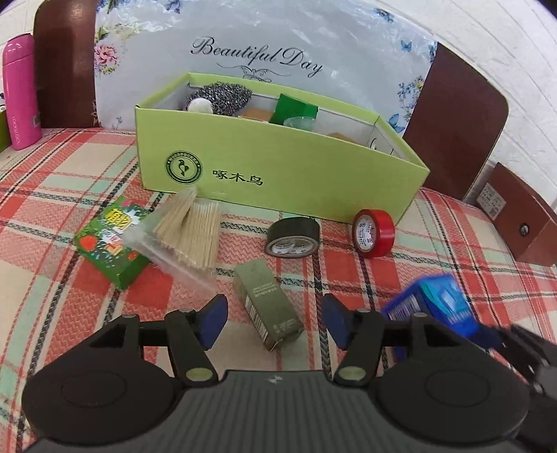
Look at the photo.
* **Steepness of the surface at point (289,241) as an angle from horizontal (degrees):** 84
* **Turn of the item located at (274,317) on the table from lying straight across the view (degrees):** 62
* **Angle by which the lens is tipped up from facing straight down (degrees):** 46
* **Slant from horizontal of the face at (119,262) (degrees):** 2
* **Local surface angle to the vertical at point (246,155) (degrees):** 0
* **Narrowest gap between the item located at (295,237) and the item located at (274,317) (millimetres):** 27
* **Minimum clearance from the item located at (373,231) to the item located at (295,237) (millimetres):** 51
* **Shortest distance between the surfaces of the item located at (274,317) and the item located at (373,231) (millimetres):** 103
